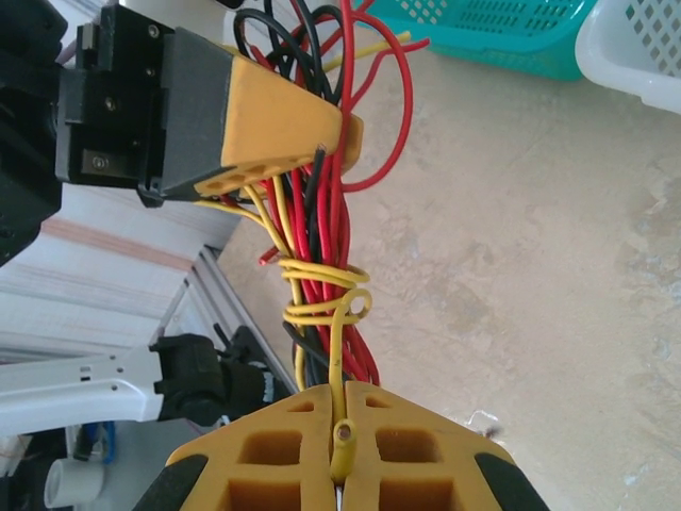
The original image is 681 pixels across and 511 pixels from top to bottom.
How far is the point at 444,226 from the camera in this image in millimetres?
426

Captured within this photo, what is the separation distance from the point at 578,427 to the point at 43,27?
0.402 m

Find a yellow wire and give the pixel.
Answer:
(343, 441)

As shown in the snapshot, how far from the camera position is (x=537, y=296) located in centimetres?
34.6

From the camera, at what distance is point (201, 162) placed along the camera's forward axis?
14.5 cm

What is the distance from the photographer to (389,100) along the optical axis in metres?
0.531

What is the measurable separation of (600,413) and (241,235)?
538 mm

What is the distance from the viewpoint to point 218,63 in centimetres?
13.8

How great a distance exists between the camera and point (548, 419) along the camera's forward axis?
316 mm

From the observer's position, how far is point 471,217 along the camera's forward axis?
408 millimetres

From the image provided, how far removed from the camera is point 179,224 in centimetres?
71.6

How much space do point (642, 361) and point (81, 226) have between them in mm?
703

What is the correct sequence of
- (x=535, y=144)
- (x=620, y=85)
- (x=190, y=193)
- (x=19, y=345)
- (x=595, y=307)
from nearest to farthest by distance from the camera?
1. (x=190, y=193)
2. (x=620, y=85)
3. (x=595, y=307)
4. (x=535, y=144)
5. (x=19, y=345)

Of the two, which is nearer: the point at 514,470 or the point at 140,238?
the point at 514,470

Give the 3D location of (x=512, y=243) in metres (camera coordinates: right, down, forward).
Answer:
(0.156, -0.009, 0.373)

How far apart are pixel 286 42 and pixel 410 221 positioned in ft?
1.065

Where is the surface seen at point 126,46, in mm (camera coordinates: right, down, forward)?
(-79, -77, 155)

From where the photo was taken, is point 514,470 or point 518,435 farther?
point 518,435
